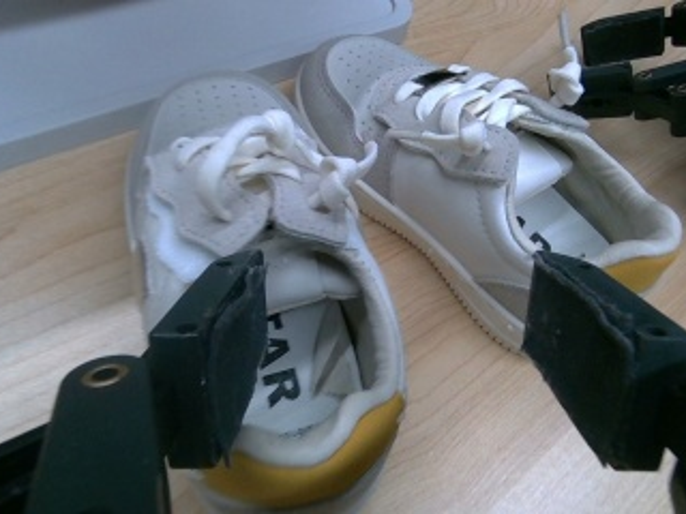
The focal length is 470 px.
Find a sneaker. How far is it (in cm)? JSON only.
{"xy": [494, 185], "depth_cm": 14.2}
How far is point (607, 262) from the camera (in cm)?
15.9
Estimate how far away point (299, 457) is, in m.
0.09
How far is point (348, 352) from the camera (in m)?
0.14
